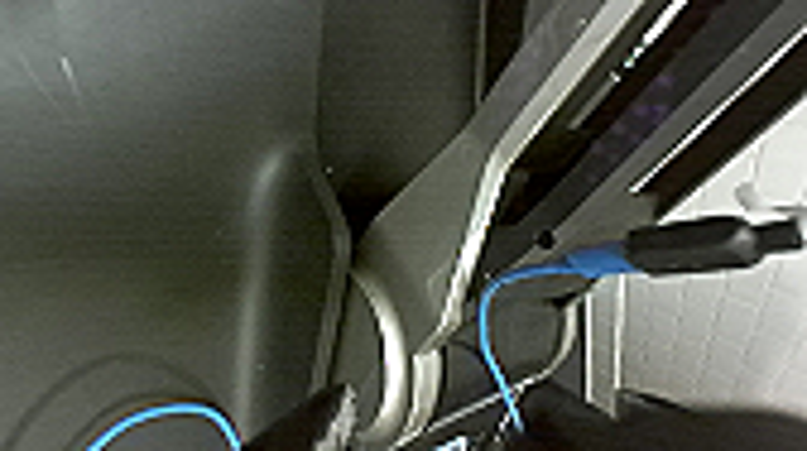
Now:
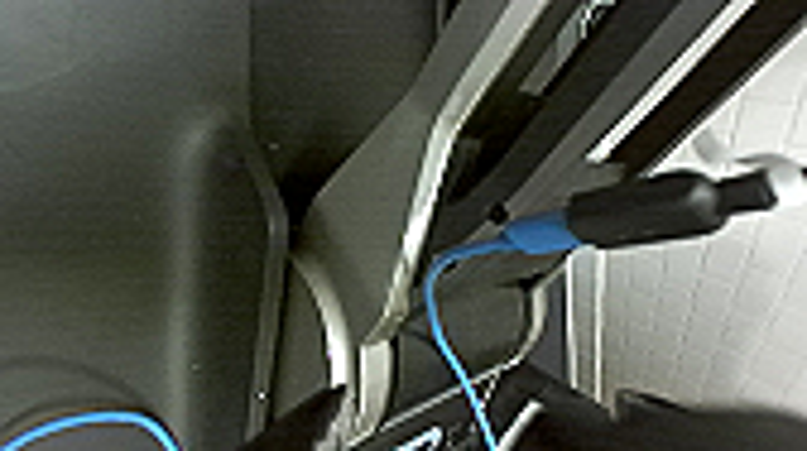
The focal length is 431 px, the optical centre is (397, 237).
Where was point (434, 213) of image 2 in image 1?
[487, 236]
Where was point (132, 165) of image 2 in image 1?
[216, 185]
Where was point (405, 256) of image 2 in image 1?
[462, 273]
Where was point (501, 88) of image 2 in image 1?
[554, 125]
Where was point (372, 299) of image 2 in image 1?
[428, 311]
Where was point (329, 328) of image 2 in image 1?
[386, 337]
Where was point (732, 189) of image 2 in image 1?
[769, 232]
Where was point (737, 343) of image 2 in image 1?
[762, 366]
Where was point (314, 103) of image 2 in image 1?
[366, 127]
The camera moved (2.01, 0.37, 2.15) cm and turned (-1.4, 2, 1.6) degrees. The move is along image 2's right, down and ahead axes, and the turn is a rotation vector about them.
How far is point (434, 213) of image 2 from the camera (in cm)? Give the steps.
In image 1: (487, 236)
Lens distortion: small
Corrected for the turn = (487, 236) rotated by (1.4, -2, -1.6) degrees = (471, 223)
Shift in x = 471 - 434 = 37 px
Pixels from centre = 471 - 397 = 74 px
Depth = (focal length × move right - pixels from centre × move ahead) / shift = (431 × 2.01 - 74 × 2.15) / 37 = (866.31 - 159.1) / 37 = 707.21 / 37 = 19.1 cm
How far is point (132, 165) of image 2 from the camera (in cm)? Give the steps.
In image 1: (216, 185)
Lens distortion: small
Corrected for the turn = (216, 185) rotated by (1.4, -2, -1.6) degrees = (196, 179)
Shift in x = 196 - 132 = 64 px
Pixels from centre = 196 - 397 = -201 px
Depth = (focal length × move right - pixels from centre × move ahead) / shift = (431 × 2.01 - (-201) × 2.15) / 64 = (866.31 - (-432.15)) / 64 = 1298.46 / 64 = 20.3 cm
